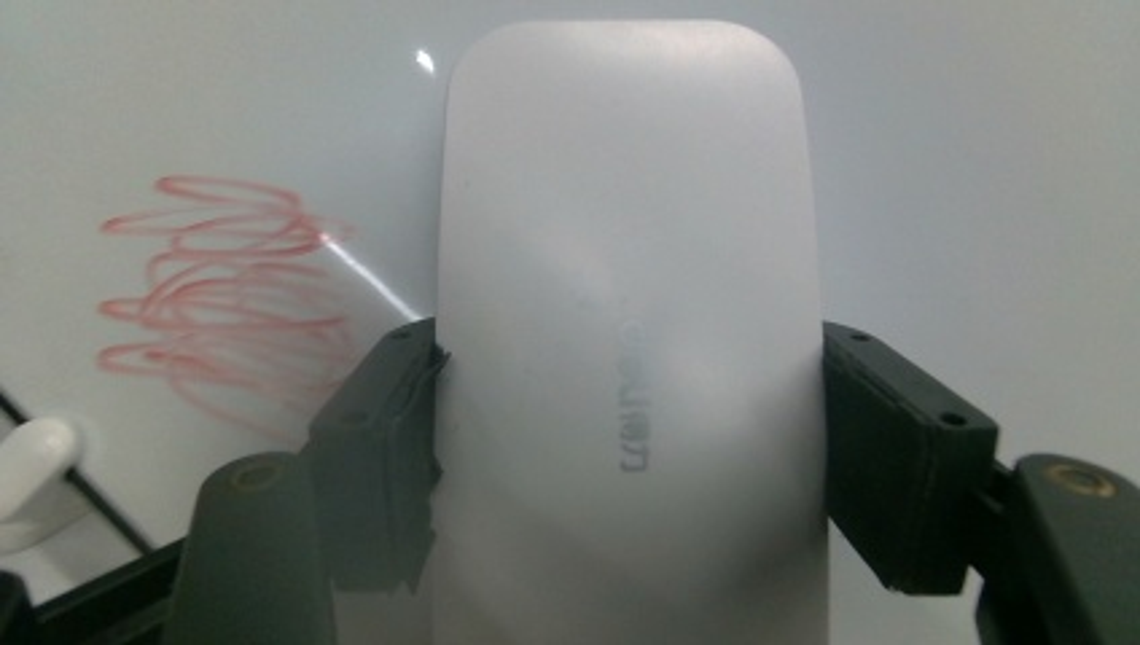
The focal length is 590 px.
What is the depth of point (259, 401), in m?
0.120
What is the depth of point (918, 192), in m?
0.132
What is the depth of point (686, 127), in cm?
9.0
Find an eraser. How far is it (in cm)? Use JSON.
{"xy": [625, 310], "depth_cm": 8.5}
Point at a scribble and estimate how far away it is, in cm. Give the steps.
Location: (221, 294)
Edges: (187, 398), (276, 185)
Apparent size = √((276 - 187)² + (398 - 185)²) = 231 px
Actual size ≈ 4.8 cm
Depth = focal length × actual size / apparent size = 590 × 4.8 / 231 = 12.3 cm
